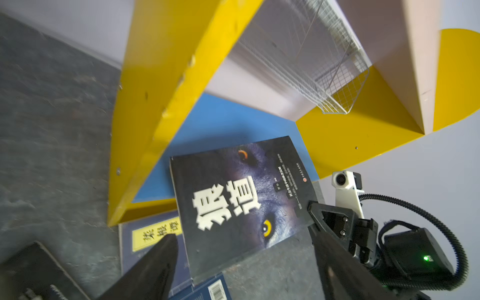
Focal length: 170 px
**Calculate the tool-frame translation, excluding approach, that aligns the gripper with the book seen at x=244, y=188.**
right by 0.4 centimetres / down by 7.0 centimetres

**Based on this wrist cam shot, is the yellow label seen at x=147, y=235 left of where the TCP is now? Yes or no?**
yes

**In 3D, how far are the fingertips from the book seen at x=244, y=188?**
15.0 centimetres

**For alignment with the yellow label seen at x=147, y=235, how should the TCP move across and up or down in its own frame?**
left by 15.7 centimetres / down by 16.2 centimetres

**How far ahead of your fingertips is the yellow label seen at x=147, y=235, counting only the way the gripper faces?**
13.1 centimetres

